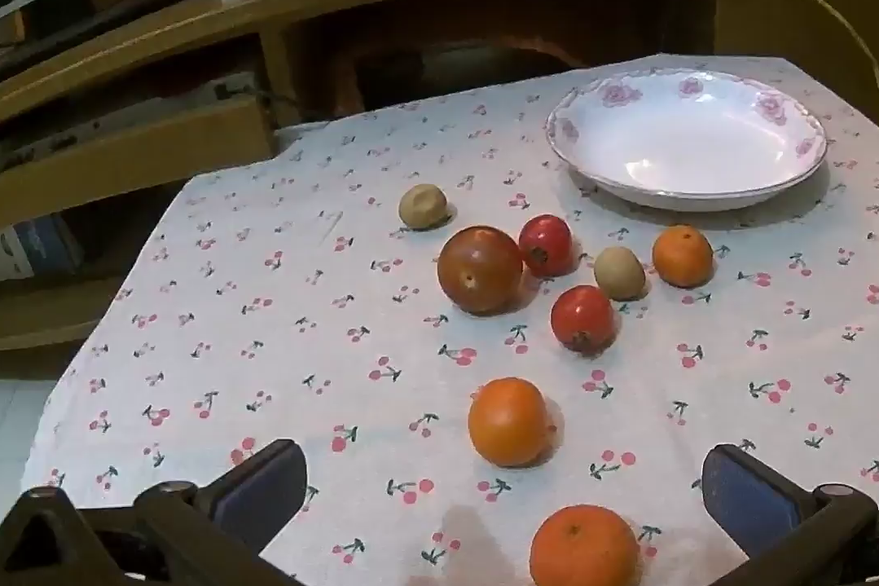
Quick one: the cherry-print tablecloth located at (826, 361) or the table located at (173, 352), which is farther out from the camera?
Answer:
table
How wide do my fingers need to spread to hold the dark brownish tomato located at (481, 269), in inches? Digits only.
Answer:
1.7
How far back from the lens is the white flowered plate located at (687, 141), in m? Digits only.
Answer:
0.391
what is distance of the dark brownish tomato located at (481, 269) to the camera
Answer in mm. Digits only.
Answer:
282
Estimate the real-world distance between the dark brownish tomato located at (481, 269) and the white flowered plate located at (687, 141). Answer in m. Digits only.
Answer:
0.199
